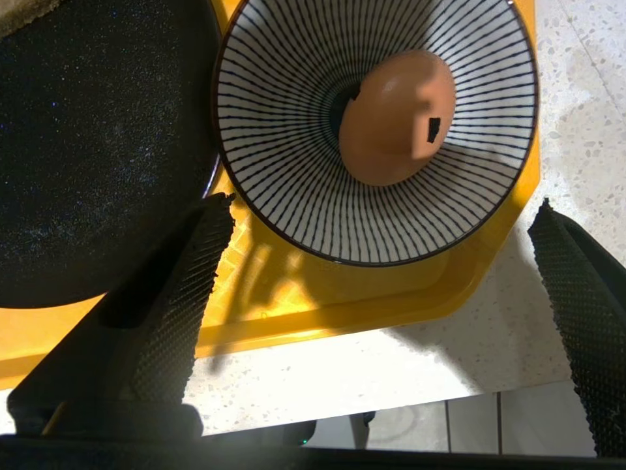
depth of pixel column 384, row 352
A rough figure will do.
Approximately 24 centimetres
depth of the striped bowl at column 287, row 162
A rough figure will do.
Approximately 18 centimetres
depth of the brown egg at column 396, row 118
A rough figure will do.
Approximately 16 centimetres
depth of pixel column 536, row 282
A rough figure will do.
Approximately 23 centimetres
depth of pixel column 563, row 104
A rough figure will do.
Approximately 21 centimetres
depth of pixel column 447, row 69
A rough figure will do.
Approximately 16 centimetres
